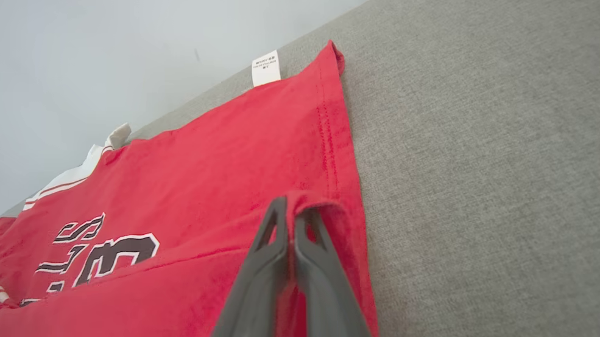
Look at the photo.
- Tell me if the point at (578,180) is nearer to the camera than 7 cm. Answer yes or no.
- no
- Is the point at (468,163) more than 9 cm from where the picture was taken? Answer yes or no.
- yes
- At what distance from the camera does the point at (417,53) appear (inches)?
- 8.4 in.
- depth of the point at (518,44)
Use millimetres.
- Roughly 178 mm from the viewpoint.
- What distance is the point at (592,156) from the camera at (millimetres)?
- Approximately 121 mm.
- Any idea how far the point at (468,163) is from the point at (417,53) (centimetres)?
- About 10.4 cm apart.
